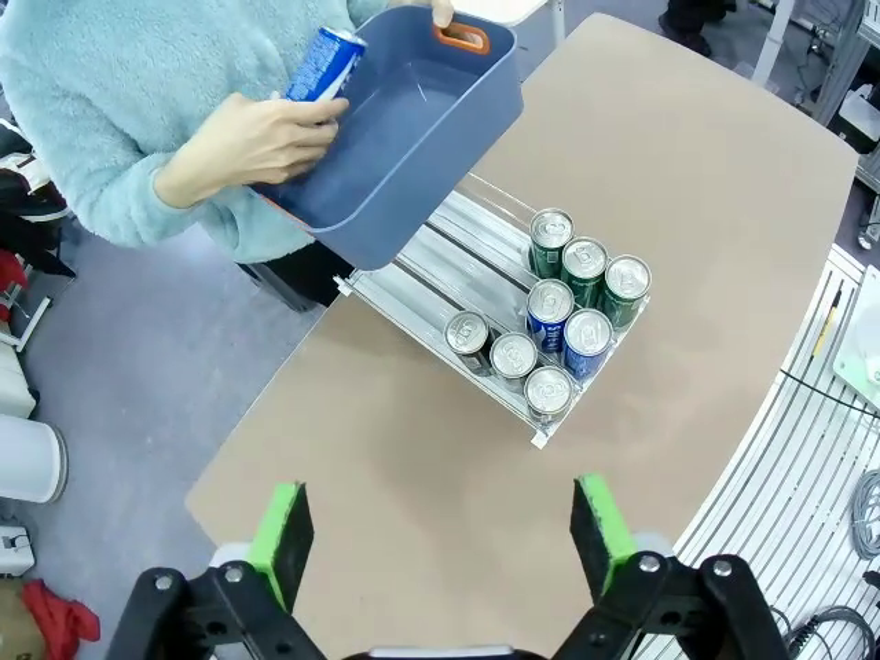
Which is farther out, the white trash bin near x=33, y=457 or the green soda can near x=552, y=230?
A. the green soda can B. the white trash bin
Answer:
B
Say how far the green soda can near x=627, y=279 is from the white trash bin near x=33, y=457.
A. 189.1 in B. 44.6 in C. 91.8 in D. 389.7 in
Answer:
C
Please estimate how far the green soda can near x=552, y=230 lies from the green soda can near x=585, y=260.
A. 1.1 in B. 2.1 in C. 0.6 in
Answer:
B
